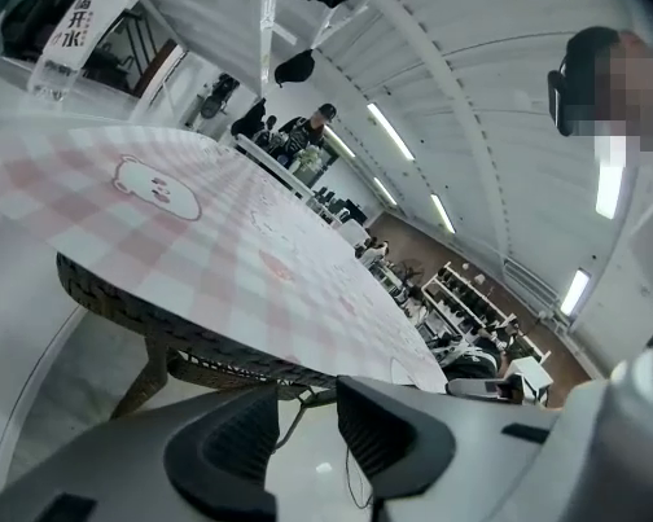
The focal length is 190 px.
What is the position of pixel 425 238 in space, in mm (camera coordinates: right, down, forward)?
(2449, -565, 4676)

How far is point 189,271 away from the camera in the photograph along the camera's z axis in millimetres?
88

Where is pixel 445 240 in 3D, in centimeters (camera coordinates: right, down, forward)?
(290.5, -53.8, 452.9)

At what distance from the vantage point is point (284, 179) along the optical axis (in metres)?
1.38

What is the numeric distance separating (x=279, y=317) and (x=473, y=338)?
4205 mm

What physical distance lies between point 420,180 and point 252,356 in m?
5.00

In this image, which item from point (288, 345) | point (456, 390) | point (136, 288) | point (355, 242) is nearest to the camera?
point (136, 288)

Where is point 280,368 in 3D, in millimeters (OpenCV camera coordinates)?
(-25, 60, 97)

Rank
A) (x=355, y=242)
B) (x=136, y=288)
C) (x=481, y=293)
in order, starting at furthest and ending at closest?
(x=481, y=293), (x=355, y=242), (x=136, y=288)

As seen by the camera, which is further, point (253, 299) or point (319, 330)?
point (319, 330)

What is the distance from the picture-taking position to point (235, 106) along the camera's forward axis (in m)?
3.28

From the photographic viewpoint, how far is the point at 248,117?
0.90 m

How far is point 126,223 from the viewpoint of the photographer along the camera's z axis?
7.2 cm

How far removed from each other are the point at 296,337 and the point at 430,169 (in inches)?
175.33

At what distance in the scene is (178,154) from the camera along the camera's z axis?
0.20 m

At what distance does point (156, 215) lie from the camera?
9.6 cm

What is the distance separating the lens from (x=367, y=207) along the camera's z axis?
5216 millimetres

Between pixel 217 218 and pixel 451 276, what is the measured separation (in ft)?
16.00

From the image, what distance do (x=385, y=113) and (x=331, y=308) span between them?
4219 mm

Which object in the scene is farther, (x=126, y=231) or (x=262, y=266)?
(x=262, y=266)

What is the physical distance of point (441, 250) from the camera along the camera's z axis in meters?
4.44

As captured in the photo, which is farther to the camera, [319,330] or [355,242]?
[355,242]

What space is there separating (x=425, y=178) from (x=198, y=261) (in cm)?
481.5
